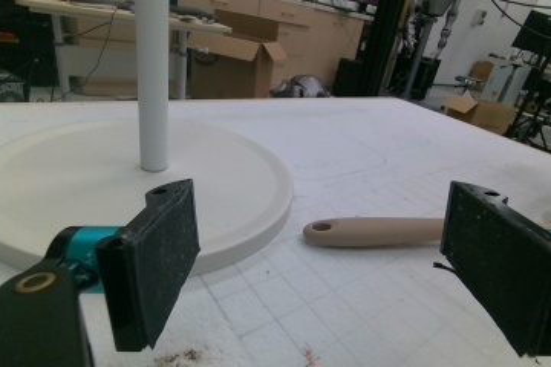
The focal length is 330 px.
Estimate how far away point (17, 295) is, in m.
0.055
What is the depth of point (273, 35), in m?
2.408
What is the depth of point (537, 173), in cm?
42.8
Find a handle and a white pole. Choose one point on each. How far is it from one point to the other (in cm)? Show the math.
Handle: pixel (377, 230), depth ≈ 21.9 cm
White pole: pixel (152, 84), depth ≈ 21.2 cm
Gap across the image ≈ 17.3 cm
Depth gap = 21.9 - 21.2 = 0.7 cm
Straight-line distance = √(gap across the image² + depth gap²) = √(17.3² + 0.7²) = 17.3 cm
